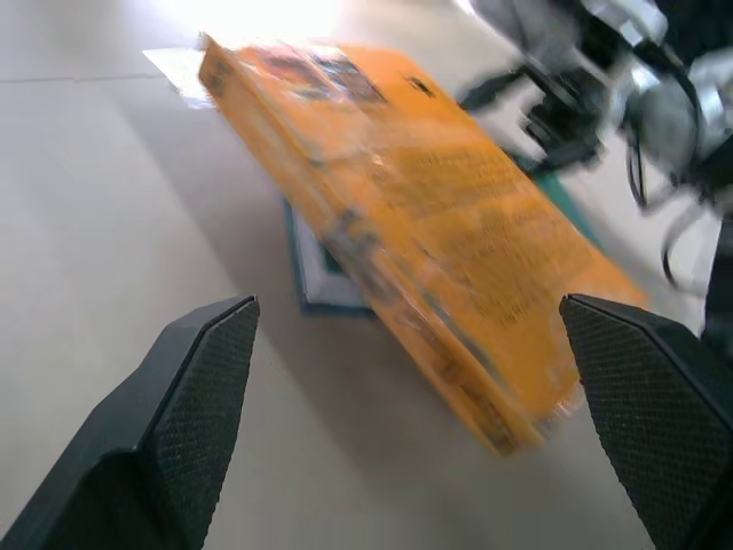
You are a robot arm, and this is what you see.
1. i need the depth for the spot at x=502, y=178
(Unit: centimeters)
25.3 cm.
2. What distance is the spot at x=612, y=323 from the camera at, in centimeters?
8.3 cm.
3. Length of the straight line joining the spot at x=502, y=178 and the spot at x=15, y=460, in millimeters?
242 mm.
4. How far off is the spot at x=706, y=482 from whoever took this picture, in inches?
2.3 in.
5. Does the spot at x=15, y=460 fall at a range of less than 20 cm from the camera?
Yes.
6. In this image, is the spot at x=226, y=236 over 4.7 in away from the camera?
Yes.
